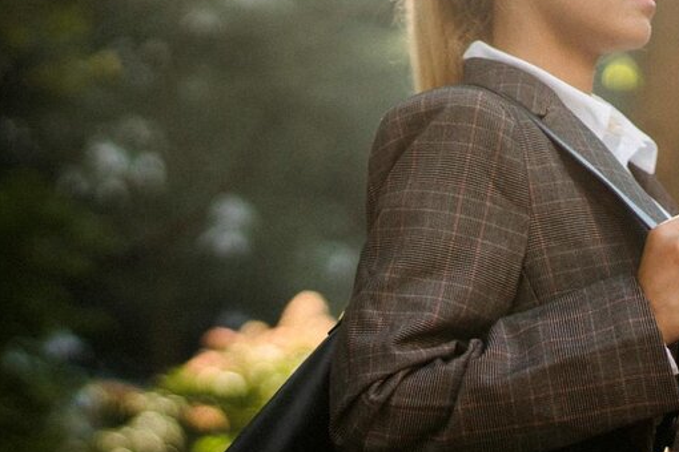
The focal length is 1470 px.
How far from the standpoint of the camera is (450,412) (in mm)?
1723

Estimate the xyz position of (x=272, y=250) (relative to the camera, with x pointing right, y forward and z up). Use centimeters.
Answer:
(-98, 2162, -36)

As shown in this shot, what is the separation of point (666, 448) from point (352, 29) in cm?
1832

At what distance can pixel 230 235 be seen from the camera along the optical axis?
69.8ft

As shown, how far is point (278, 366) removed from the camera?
9987mm

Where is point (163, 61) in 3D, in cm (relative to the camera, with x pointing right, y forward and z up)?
(-245, 2062, 228)

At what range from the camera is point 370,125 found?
19983 mm

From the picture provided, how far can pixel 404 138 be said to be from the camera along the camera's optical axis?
6.44 feet

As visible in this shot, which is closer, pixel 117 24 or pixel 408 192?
pixel 408 192

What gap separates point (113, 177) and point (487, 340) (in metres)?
19.2

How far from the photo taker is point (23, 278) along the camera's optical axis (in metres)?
9.99

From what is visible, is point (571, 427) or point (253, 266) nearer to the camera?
point (571, 427)

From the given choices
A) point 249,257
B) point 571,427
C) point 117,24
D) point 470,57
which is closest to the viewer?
point 571,427

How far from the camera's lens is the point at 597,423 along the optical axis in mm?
1731

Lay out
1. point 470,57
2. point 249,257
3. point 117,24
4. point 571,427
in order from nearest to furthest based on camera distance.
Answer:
point 571,427 < point 470,57 < point 117,24 < point 249,257

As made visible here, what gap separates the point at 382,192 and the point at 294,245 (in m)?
19.5

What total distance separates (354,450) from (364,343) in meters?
0.13

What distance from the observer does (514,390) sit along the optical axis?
172cm

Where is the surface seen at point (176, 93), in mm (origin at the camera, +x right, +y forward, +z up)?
(-2273, 20696, 1847)

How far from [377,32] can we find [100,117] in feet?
13.0

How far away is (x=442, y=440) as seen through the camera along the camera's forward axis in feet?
5.66

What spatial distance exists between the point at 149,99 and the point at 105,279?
298 centimetres

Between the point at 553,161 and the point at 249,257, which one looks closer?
the point at 553,161
